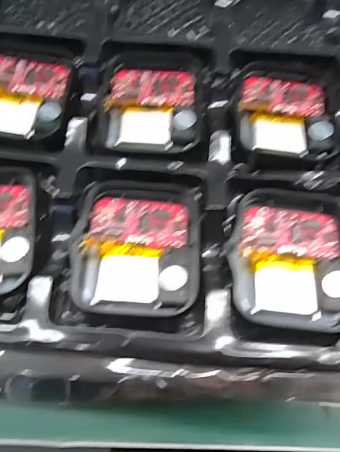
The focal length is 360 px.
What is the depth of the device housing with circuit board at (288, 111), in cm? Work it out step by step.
Edges: (235, 105), (339, 105)
Physical span ≈ 3.9 cm
Apparent span = 339 − 235 = 104 px
Distance from the camera = focal length × physical span / apparent span = 360 × 3.9 / 104 = 13.5 cm
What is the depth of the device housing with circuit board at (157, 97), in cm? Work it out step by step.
Edges: (96, 104), (205, 104)
Physical span ≈ 4.1 cm
Apparent span = 205 − 96 = 109 px
Distance from the camera = focal length × physical span / apparent span = 360 × 4.1 / 109 = 13.5 cm
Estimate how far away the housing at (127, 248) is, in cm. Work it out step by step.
Edges: (135, 181), (135, 315)
Physical span ≈ 4.2 cm
Apparent span = 315 − 181 = 134 px
Distance from the camera = focal length × physical span / apparent span = 360 × 4.2 / 134 = 11.3 cm
